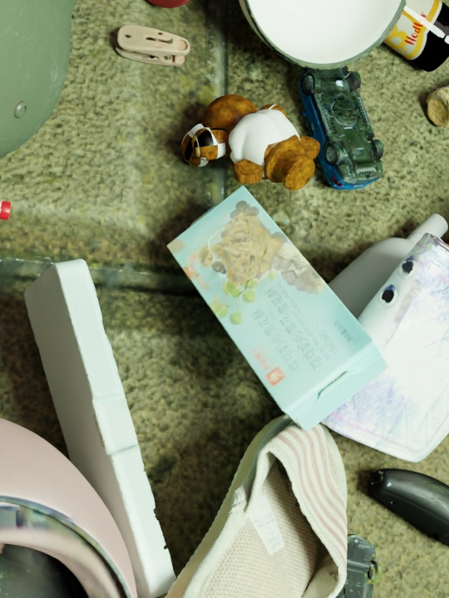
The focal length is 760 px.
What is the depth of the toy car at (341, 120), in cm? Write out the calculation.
Opposite edges: (323, 70), (362, 187)
Real span: about 10.9 cm
Span in pixels = sqrt((362 - 323)^2 + (187 - 70)^2) = 123 px
Depth = focal length * real span / span in pixels = 760 * 10.9 / 123 = 67.3 cm
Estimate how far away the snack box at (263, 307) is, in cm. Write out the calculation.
Opposite edges: (203, 214), (348, 399)
Real span: about 16.7 cm
Span in pixels = sqrt((348 - 203)^2 + (399 - 214)^2) = 235 px
Depth = focal length * real span / span in pixels = 760 * 16.7 / 235 = 54.0 cm
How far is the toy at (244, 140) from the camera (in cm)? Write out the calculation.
Opposite edges: (182, 137), (314, 171)
Real span: about 10.6 cm
Span in pixels = sqrt((314 - 182)^2 + (171 - 137)^2) = 136 px
Depth = focal length * real span / span in pixels = 760 * 10.6 / 136 = 59.2 cm
